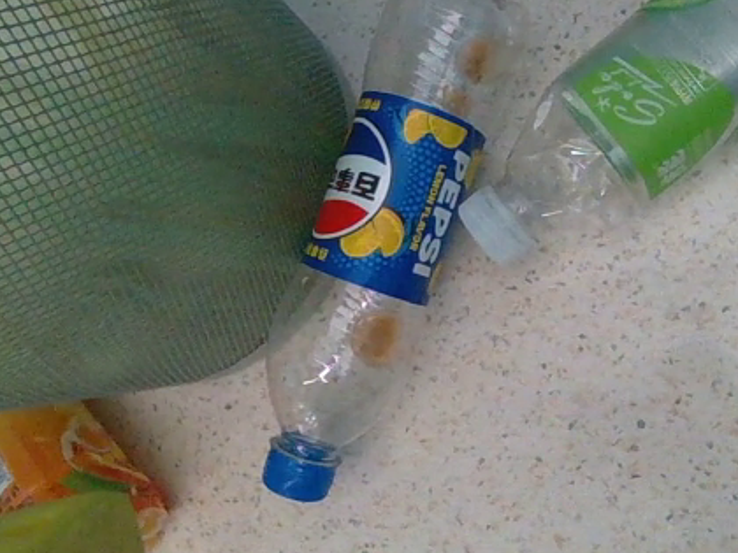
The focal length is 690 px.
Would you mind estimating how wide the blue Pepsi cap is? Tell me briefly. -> roughly 1.1 inches
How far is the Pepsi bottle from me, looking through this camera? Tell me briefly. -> 10.9 inches from the camera.
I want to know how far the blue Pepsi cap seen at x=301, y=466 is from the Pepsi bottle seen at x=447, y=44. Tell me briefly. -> About 7.2 inches apart.
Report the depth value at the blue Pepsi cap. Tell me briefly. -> Its depth is about 11.3 inches.
